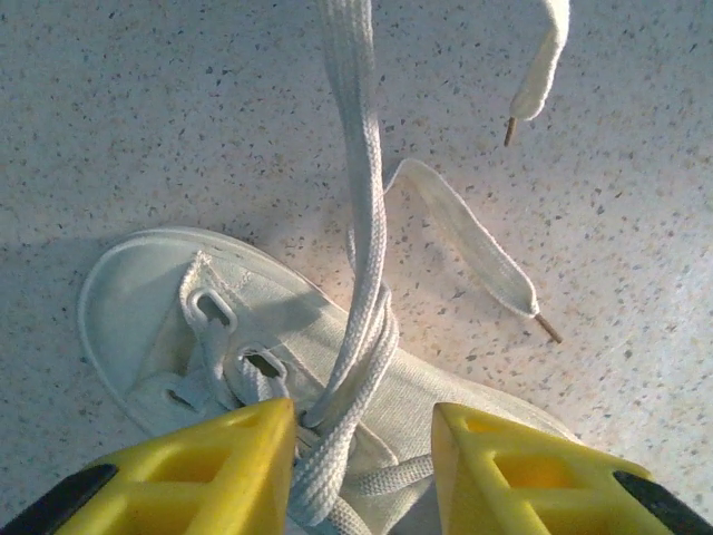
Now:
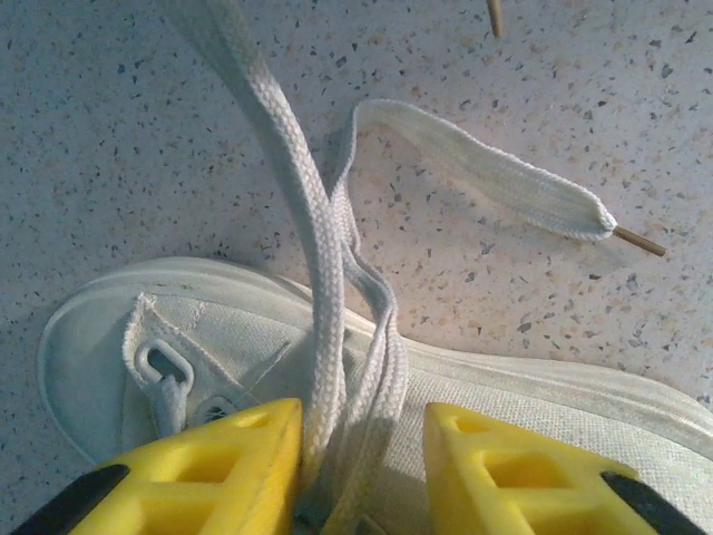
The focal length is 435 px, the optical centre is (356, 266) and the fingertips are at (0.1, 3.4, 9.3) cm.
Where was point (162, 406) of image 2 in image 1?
[207, 338]
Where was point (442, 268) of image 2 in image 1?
[423, 299]
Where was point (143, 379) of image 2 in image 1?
[192, 316]
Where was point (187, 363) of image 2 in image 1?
[233, 313]
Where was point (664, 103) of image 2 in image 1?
[595, 230]
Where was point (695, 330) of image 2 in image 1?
[582, 386]
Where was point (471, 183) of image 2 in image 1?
[458, 246]
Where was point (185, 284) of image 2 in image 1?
[238, 254]
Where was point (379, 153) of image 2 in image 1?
[399, 202]
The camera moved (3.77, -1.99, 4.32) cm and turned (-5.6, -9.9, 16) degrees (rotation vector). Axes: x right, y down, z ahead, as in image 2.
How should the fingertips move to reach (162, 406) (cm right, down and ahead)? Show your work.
In image 1: (207, 338)
Lens distortion: small
Corrected for the turn = (207, 338) rotated by (5.6, 9.9, -16) degrees = (306, 319)
Shift in x = 306 - 162 = 144 px
Pixels from centre = 306 - 356 = -50 px
Depth = (focal length * move right - pixels from centre * move ahead) / shift = (435 * 3.77 - (-50) * 4.32) / 144 = (1639.95 - (-216)) / 144 = 1855.95 / 144 = 12.9 cm
Right of the camera = (x - centre x) * depth / focal length = (162 - 356) * 12.9 / 435 = -5.8 cm
Down from the camera = (y - centre y) * depth / focal length = (406 - 266) * 12.9 / 435 = 4.2 cm
From the fingertips = (right, down, depth) - fingertips = (-5.8, 4.2, 12.9) - (0.1, 3.4, 9.3) = (-5.9, 0.8, 3.6) cm
Between the fingers? no
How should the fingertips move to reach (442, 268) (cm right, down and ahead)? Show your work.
In image 1: (423, 299)
Lens distortion: small
Corrected for the turn = (423, 299) rotated by (5.6, 9.9, -16) degrees = (503, 226)
Shift in x = 503 - 442 = 61 px
Pixels from centre = 503 - 356 = 147 px
Depth = (focal length * move right - pixels from centre * move ahead) / shift = (435 * 3.77 - 147 * 4.32) / 61 = (1639.95 - 635.04) / 61 = 1004.91 / 61 = 16.5 cm
Right of the camera = (x - centre x) * depth / focal length = (442 - 356) * 16.5 / 435 = 3.3 cm
Down from the camera = (y - centre y) * depth / focal length = (268 - 266) * 16.5 / 435 = 0.1 cm
From the fingertips = (right, down, depth) - fingertips = (3.3, 0.1, 16.5) - (0.1, 3.4, 9.3) = (3.2, -3.3, 7.2) cm
Between the fingers? no
